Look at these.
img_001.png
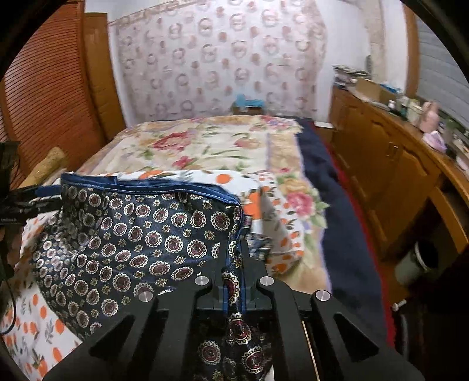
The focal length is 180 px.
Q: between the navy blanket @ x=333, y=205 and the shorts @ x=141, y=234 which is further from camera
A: The navy blanket.
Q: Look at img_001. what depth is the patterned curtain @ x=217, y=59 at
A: Approximately 137.7 cm.
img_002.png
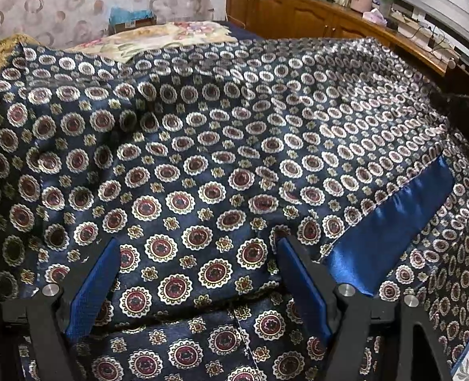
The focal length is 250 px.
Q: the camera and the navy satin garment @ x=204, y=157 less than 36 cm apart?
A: Yes.
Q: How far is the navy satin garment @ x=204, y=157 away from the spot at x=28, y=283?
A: Approximately 12.9 cm.
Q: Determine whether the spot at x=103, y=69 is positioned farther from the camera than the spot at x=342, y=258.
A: Yes.
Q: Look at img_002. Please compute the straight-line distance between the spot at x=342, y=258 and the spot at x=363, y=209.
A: Approximately 4.2 cm.
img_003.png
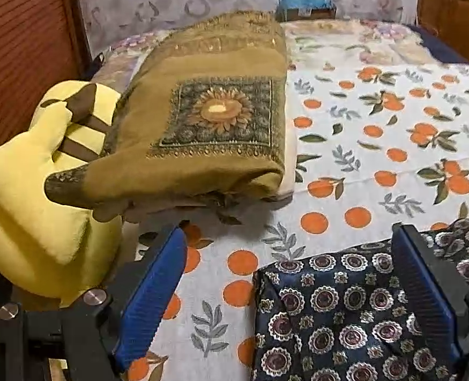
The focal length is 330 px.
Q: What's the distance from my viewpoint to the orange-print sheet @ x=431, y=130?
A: Approximately 28.2 cm.
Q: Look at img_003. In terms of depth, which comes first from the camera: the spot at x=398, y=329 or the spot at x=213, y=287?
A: The spot at x=398, y=329.
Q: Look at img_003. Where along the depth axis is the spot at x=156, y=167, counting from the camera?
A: Approximately 22.0 cm.
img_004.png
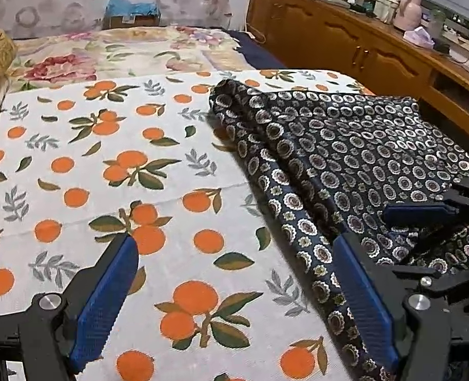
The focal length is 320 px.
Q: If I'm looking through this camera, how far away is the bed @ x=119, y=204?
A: Approximately 21.8 cm.
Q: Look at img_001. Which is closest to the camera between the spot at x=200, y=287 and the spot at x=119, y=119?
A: The spot at x=200, y=287.
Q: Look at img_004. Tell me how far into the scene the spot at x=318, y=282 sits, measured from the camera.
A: Approximately 18.8 cm.
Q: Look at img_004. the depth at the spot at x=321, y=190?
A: Approximately 23.3 cm.
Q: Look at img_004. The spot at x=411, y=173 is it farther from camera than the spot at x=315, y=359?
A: Yes.
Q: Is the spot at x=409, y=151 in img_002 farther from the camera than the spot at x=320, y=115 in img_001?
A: No.
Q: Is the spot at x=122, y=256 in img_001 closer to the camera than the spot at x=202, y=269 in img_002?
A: No.
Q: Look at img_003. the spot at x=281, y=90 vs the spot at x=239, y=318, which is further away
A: The spot at x=281, y=90.
